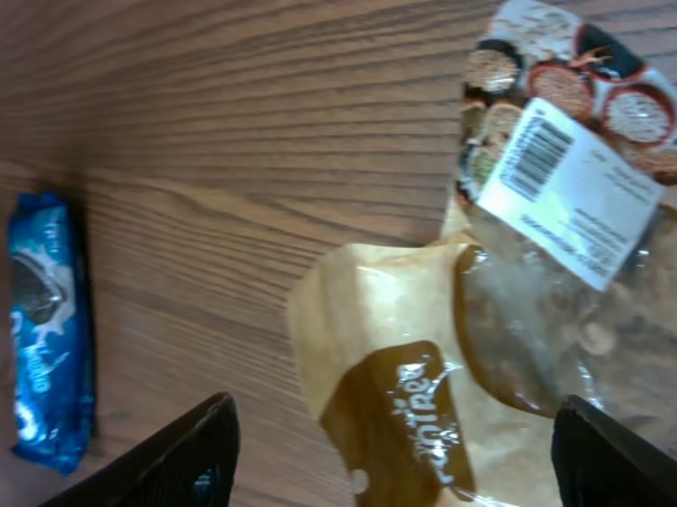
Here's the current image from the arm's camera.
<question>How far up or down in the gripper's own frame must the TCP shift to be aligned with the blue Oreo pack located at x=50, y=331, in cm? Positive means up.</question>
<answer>-9.8</answer>
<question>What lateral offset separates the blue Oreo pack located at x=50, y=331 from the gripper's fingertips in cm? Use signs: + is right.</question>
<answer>-22.4</answer>
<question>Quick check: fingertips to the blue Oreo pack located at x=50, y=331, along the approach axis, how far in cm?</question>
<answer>17.2</answer>
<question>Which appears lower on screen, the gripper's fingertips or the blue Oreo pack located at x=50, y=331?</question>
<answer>the gripper's fingertips</answer>
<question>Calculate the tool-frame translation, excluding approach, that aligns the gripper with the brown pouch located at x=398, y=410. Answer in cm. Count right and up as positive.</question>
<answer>0.2, -5.9</answer>
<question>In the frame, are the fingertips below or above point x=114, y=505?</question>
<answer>above</answer>
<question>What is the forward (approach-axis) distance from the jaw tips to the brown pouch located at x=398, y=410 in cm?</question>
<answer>6.4</answer>
